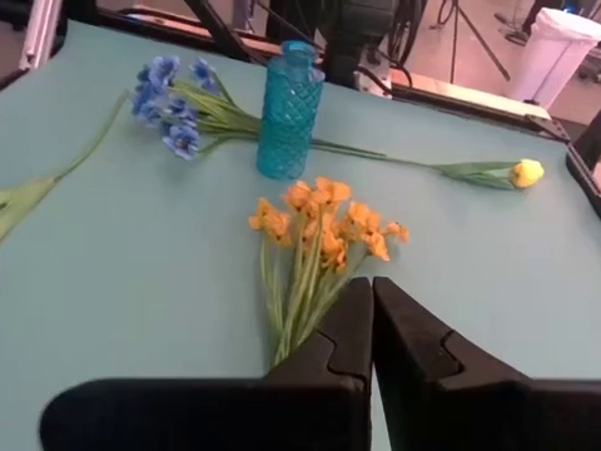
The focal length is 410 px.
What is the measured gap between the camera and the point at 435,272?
0.383m

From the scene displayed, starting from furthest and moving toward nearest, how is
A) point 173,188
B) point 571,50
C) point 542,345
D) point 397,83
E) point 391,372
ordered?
1. point 571,50
2. point 397,83
3. point 173,188
4. point 542,345
5. point 391,372

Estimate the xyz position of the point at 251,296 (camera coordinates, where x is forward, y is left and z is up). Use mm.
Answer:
(330, 39, -57)

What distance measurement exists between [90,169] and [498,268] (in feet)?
1.363

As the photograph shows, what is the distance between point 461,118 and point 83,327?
557 millimetres

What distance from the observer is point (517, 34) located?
3610 mm

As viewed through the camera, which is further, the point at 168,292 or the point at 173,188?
the point at 173,188

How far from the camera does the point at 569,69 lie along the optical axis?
106.63 inches

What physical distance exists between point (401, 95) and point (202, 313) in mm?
477

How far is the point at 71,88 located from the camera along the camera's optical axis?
1.606 feet

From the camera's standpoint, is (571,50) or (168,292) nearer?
(168,292)

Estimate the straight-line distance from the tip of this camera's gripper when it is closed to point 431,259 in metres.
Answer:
0.308

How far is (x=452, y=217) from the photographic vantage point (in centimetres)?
44.9

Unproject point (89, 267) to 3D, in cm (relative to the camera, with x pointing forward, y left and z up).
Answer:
(32.5, 16.2, -3.2)

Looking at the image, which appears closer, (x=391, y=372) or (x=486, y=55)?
(x=391, y=372)

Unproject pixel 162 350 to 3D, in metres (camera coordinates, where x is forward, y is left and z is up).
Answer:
(0.286, 0.094, -0.086)

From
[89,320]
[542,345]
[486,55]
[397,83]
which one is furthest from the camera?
[486,55]

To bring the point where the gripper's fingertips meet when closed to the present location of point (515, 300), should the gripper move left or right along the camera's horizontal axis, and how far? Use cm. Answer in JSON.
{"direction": "right", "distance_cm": 18.8}

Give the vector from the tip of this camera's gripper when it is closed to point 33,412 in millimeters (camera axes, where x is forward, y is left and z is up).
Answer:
(139, 175, -90)

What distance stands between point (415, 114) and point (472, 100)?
176 mm

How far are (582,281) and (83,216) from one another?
0.495 m

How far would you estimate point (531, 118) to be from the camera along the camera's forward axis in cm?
64.6

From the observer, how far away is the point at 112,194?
0.384 meters

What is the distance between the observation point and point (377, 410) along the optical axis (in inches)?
10.95

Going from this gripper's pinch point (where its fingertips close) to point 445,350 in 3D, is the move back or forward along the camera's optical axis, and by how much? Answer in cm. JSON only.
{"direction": "back", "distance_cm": 4.3}

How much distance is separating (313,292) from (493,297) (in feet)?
0.594

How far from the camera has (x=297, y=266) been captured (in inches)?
13.04
